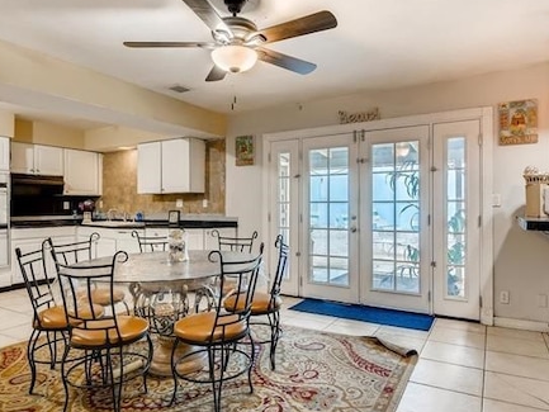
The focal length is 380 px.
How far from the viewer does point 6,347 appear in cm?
319

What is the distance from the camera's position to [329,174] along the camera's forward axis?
4.59 meters

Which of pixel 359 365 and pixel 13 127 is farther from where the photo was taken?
pixel 13 127

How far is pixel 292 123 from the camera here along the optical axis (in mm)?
4844

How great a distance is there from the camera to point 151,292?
8.45ft

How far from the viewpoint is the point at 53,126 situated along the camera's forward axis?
243 inches

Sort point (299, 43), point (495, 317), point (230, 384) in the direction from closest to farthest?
point (230, 384) < point (299, 43) < point (495, 317)

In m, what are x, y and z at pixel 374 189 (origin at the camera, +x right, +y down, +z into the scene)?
(1.14, -0.19, 4.29)

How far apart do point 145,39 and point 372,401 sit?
3013 millimetres

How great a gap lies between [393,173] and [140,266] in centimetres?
282

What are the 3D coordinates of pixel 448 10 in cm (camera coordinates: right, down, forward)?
(115, -130, 253)

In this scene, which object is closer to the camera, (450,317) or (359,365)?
(359,365)

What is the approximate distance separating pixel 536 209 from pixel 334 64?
209cm

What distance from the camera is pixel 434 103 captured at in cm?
398

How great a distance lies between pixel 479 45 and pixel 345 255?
8.21 feet

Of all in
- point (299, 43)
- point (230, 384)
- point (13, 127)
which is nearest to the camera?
point (230, 384)

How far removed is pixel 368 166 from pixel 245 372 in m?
2.67

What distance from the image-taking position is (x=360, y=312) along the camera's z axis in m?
4.14

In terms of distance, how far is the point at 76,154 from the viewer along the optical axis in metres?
6.53

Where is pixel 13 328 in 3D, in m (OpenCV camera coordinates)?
(-2.57, 1.21, 3.72)

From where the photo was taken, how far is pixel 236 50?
231cm

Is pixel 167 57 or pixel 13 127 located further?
pixel 13 127

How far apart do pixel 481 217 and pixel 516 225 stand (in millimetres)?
306
